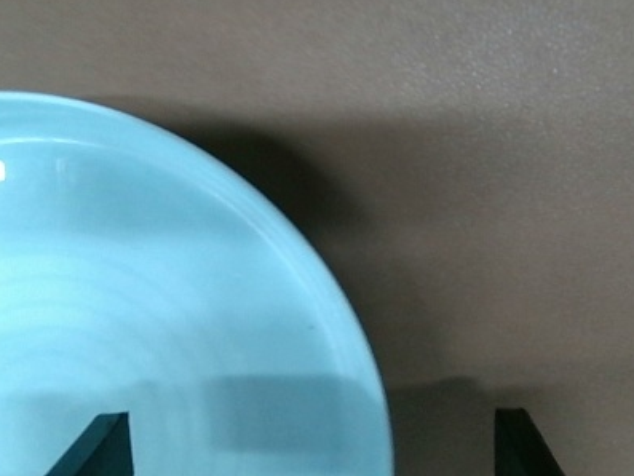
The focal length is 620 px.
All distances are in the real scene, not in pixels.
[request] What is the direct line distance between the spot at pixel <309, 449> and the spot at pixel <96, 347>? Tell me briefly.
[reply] Looks like 61 millimetres.
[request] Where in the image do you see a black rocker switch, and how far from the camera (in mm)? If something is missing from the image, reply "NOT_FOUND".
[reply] NOT_FOUND
